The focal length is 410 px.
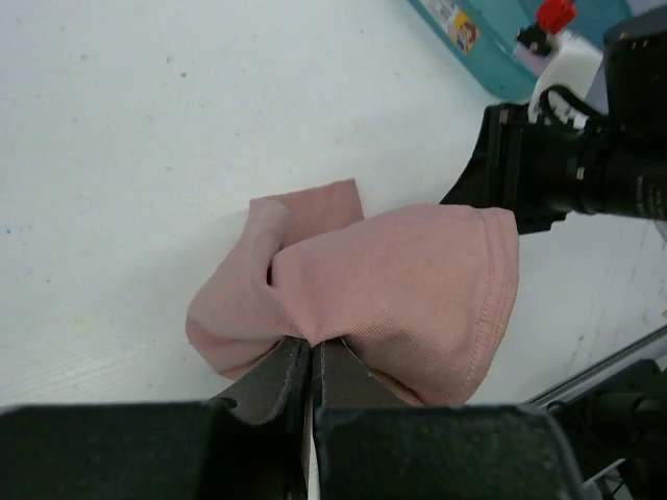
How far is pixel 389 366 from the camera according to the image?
131mm

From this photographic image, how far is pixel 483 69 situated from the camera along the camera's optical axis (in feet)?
1.76

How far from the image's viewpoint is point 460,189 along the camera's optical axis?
35.3 centimetres

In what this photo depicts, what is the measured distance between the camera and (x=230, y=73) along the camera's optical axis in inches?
19.22

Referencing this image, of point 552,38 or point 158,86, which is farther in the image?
point 158,86

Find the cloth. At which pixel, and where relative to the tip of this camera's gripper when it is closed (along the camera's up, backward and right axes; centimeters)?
(313, 339), offset (0.0, 3.3, 0.0)

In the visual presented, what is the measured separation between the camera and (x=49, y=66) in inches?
17.49

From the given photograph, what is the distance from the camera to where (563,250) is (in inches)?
19.90

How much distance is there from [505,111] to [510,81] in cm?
27.3

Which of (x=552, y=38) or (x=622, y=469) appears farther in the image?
(x=622, y=469)

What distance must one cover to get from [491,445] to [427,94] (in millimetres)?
566

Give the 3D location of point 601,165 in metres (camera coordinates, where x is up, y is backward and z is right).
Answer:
(0.056, -0.253, 0.165)

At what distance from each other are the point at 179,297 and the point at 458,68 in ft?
1.55

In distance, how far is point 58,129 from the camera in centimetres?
42.4

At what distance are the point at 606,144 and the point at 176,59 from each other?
45.7 centimetres

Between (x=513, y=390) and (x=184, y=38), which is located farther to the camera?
(x=184, y=38)

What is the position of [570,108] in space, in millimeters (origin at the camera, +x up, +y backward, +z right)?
(104, -290, 166)

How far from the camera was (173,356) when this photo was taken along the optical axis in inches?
14.89
